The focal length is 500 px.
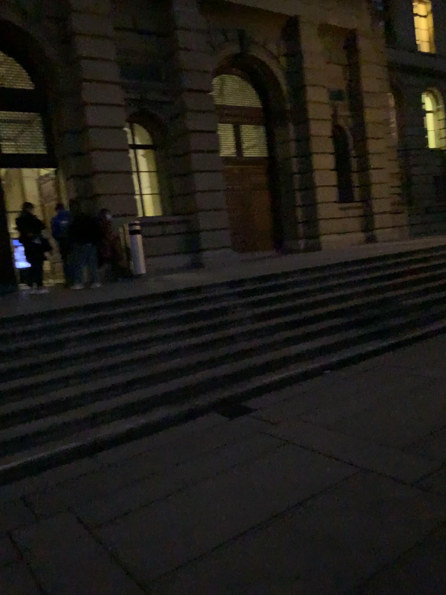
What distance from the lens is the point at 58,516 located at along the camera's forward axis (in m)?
3.22

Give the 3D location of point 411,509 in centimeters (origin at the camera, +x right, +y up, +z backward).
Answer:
(107, -124, -281)

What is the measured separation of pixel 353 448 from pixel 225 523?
126 centimetres

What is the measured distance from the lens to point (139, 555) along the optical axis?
2691 millimetres

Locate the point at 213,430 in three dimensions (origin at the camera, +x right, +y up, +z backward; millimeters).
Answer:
(-74, -1247, -4449)

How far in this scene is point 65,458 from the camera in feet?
13.6

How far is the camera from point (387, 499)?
2.94 metres

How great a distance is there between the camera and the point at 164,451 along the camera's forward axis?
13.4 ft

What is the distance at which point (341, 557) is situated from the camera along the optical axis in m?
2.47

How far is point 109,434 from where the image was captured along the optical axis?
4453 mm

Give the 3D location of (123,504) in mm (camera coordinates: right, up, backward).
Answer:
(-652, -1407, -3270)

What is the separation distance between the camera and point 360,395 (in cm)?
483

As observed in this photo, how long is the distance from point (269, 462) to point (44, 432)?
2.13m

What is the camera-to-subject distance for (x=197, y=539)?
109 inches
